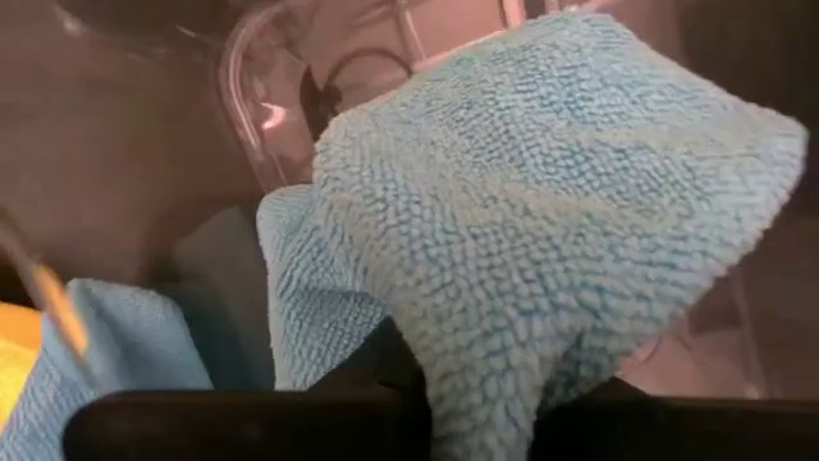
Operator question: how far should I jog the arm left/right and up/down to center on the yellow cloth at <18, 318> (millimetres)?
176 millimeters left, 39 millimeters down
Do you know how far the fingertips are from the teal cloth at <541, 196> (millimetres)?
45 millimeters
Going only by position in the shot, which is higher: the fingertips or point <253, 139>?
point <253, 139>
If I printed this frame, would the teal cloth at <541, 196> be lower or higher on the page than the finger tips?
higher
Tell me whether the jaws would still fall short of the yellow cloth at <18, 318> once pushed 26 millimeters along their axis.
yes
